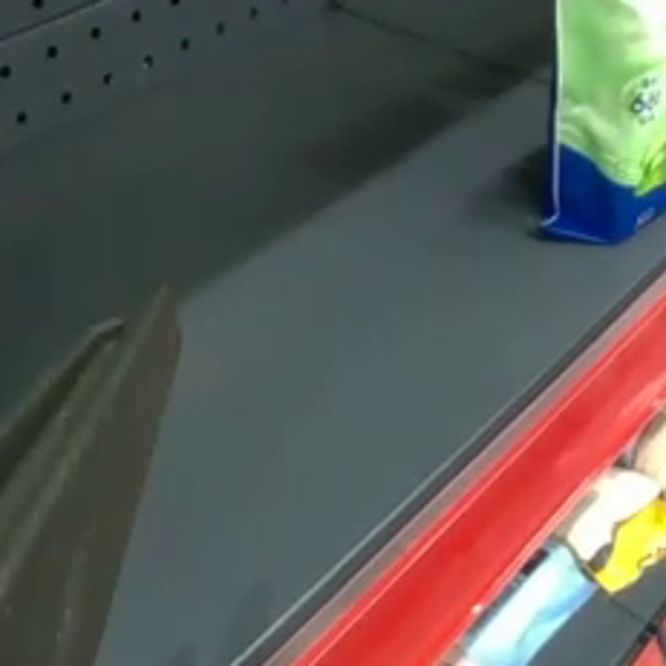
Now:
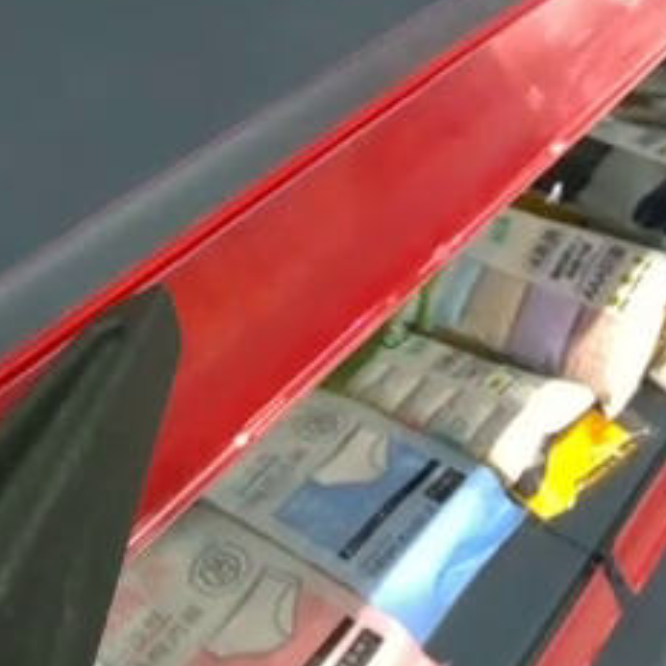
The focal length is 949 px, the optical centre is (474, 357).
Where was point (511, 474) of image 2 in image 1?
[585, 552]
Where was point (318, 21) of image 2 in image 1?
[501, 351]
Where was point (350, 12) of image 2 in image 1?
[520, 344]
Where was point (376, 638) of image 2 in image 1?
out of view
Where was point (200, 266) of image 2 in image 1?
[440, 543]
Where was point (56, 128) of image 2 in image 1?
[349, 433]
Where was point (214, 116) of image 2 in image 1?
[445, 437]
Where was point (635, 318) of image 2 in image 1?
out of view
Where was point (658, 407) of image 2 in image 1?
out of view
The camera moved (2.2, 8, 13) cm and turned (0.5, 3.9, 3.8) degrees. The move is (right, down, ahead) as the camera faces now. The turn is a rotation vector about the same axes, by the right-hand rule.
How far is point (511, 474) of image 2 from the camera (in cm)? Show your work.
In image 1: (585, 552)
Lens distortion: small
Corrected for the turn = (585, 552) rotated by (-0.5, -3.9, -3.8) degrees = (533, 554)
Parallax in y = 554 − 474 = 80 px
Pixels from centre = 554 − 357 = 197 px
Depth = (focal length × move down − pixels from centre × move ahead) / parallax = (949 × 8 − 197 × 13) / 80 = (7592 − 2561) / 80 = 5031 / 80 = 62.9 cm
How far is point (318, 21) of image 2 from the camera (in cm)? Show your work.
In image 1: (501, 351)
Lens distortion: small
Corrected for the turn = (501, 351) rotated by (-0.5, -3.9, -3.8) degrees = (436, 360)
Parallax in y = 360 − 21 = 339 px
Pixels from centre = 360 − 357 = 3 px
Depth = (focal length × move down − pixels from centre × move ahead) / parallax = (949 × 8 − 3 × 13) / 339 = (7592 − 39) / 339 = 7553 / 339 = 22.3 cm
